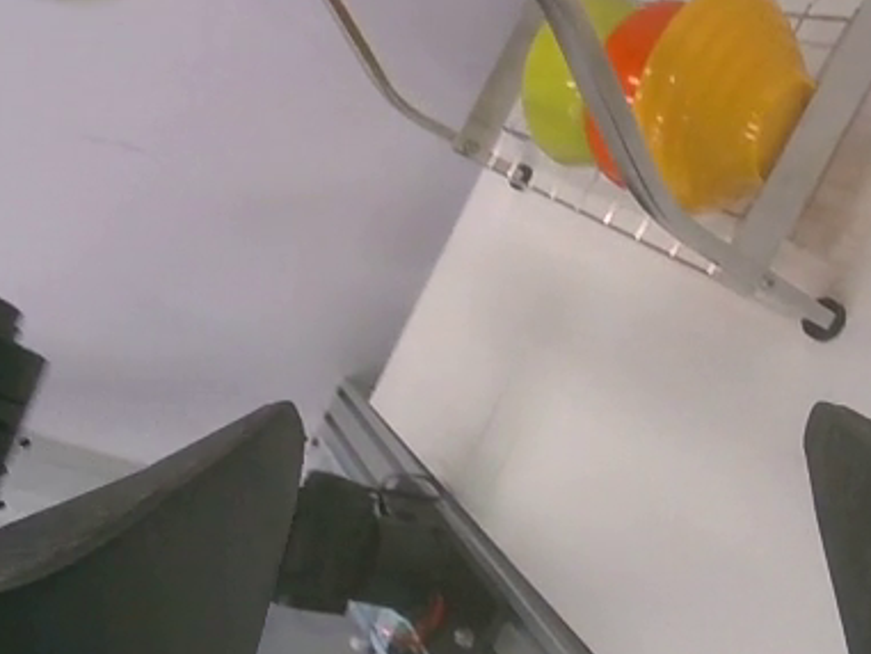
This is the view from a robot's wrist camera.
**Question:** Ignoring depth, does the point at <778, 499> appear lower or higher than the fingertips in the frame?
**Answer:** The point at <778, 499> is lower in the frame.

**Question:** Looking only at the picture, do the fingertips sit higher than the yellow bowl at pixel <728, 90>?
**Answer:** No.

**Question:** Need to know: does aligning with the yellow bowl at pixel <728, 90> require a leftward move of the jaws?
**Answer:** No.

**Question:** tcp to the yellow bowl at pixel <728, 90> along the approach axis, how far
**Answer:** Ignoring sideways offset, the yellow bowl at pixel <728, 90> is ahead of the fingertips along the gripper's axis by 0.268 metres.

